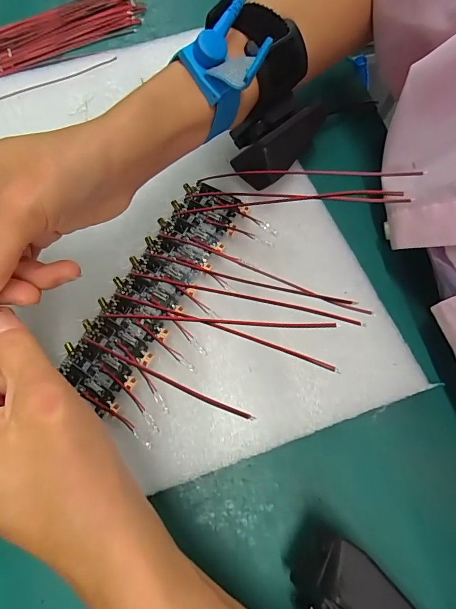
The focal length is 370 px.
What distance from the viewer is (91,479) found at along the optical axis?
12.5cm

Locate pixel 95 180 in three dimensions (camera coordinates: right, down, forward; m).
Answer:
(-0.058, -0.054, 0.146)

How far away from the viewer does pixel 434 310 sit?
0.227 meters

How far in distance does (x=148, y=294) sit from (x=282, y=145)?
0.404 ft

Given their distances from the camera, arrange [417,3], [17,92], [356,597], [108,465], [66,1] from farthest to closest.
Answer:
1. [66,1]
2. [17,92]
3. [417,3]
4. [356,597]
5. [108,465]

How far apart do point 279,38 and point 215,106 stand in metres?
0.055

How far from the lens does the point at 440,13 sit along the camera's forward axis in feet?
0.635

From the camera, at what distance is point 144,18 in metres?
0.305

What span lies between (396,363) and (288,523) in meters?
0.102

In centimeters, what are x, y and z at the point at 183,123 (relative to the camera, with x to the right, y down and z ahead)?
(-2.4, -9.1, 17.5)

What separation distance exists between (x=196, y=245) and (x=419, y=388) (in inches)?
5.75

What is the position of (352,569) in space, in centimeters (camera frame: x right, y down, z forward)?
(4.5, 10.1, 17.2)

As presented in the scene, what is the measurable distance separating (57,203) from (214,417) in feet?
0.443

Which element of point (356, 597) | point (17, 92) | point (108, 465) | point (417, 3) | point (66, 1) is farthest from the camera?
point (66, 1)

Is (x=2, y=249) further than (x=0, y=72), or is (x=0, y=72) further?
(x=0, y=72)

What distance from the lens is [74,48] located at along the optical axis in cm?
28.4

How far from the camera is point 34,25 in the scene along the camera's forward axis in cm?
28.3

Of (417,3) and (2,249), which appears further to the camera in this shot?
(417,3)

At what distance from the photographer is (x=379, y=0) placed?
0.667ft

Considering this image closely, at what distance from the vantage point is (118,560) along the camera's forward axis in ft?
0.408

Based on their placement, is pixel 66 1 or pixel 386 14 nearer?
pixel 386 14

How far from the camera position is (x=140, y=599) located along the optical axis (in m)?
0.125

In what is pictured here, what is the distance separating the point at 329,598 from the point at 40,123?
1.058 feet
